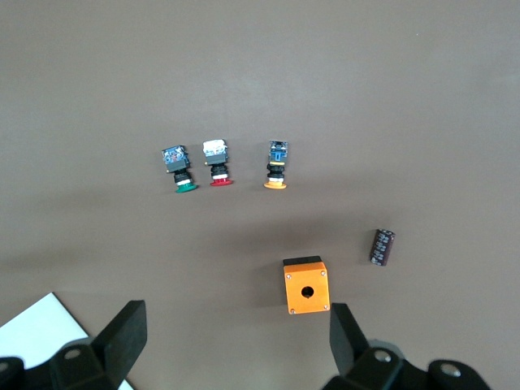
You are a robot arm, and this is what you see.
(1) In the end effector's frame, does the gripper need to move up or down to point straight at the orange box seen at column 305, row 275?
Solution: down
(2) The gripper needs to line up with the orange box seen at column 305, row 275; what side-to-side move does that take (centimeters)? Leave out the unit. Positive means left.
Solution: -8.9
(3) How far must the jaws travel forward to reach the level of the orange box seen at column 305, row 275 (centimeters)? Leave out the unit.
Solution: 36.0
